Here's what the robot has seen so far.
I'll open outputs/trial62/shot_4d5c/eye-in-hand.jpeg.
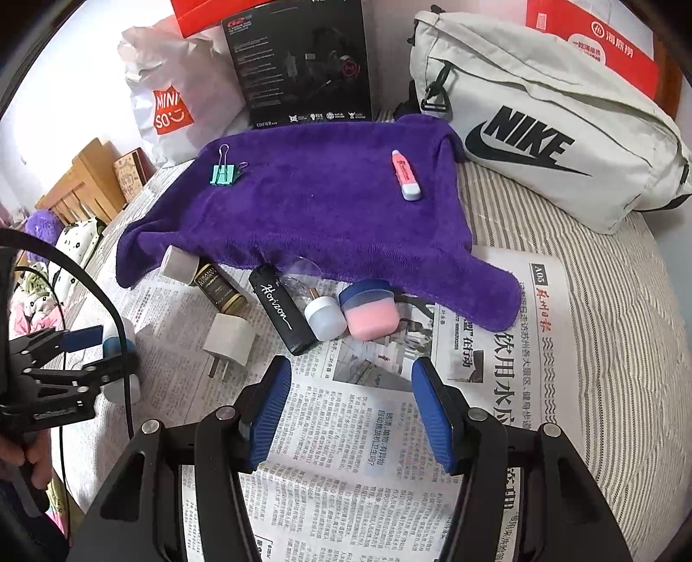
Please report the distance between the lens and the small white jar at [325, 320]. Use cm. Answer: roughly 16.5 centimetres
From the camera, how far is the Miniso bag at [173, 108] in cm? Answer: roughly 26.1 centimetres
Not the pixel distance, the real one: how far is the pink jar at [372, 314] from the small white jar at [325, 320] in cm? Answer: roughly 3.0 centimetres
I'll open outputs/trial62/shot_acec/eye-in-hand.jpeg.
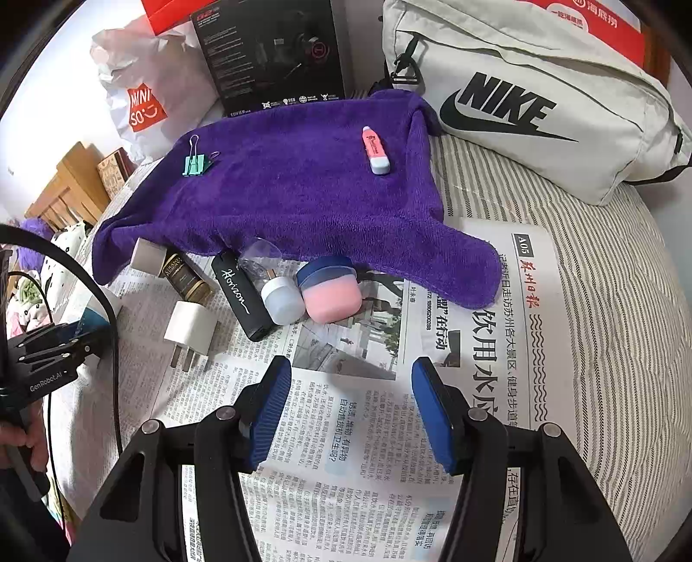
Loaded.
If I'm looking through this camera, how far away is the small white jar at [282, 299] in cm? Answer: roughly 15.0 centimetres
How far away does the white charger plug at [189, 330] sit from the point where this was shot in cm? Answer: roughly 14.3 centimetres
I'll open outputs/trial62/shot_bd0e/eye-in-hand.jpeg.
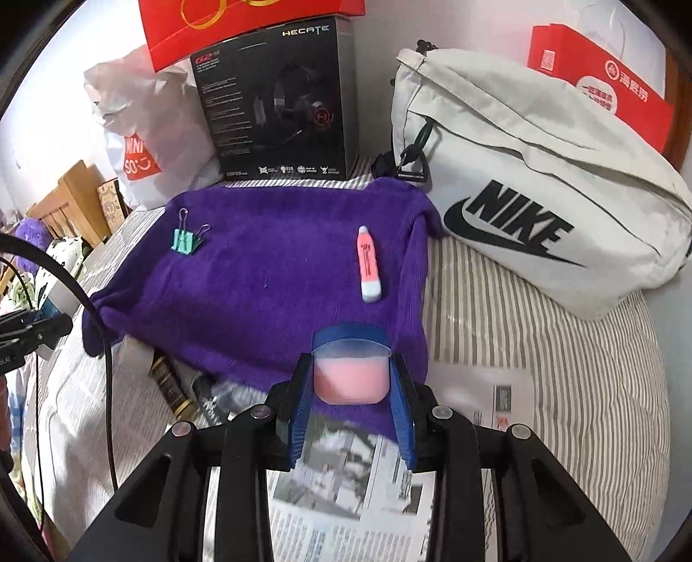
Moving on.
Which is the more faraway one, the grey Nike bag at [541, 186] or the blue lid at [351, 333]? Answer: the grey Nike bag
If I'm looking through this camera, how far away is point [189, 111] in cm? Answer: roughly 26.8 centimetres
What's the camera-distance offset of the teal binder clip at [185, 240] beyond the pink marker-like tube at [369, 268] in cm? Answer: roughly 4.1 centimetres
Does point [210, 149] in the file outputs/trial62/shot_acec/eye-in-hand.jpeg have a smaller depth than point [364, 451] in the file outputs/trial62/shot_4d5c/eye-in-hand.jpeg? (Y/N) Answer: N
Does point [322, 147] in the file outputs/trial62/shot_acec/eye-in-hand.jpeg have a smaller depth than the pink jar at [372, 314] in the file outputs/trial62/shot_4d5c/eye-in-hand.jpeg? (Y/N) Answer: N
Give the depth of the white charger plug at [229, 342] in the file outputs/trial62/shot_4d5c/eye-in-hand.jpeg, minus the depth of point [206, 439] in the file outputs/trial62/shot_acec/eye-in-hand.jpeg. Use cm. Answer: 9.7 centimetres
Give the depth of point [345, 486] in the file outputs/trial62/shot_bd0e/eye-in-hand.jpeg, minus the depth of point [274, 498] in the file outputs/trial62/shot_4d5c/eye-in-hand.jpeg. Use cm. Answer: 2.3 centimetres
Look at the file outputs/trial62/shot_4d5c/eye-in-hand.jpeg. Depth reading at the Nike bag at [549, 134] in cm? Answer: roughly 16.8 centimetres
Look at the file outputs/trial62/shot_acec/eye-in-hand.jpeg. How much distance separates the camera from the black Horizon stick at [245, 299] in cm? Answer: roughly 16.3 centimetres
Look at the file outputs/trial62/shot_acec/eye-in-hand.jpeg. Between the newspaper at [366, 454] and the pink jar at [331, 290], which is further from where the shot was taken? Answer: the pink jar
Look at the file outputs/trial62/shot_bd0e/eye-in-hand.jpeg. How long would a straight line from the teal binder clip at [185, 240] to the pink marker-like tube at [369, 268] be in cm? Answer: roughly 22.3 centimetres
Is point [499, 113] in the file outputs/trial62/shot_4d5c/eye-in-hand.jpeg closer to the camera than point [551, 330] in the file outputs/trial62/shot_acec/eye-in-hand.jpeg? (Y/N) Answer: N
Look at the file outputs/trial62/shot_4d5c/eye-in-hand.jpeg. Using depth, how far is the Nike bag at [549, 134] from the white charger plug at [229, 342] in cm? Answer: roughly 32.9 centimetres
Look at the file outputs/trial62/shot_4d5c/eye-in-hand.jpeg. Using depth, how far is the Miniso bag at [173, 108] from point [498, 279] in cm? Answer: roughly 47.0 centimetres
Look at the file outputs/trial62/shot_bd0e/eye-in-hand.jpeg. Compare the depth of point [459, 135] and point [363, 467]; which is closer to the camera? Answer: point [363, 467]
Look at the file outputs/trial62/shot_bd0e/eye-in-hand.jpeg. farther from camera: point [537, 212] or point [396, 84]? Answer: point [396, 84]
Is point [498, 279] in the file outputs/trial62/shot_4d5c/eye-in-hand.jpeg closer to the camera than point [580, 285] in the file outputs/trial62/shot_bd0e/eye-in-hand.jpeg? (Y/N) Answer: Y
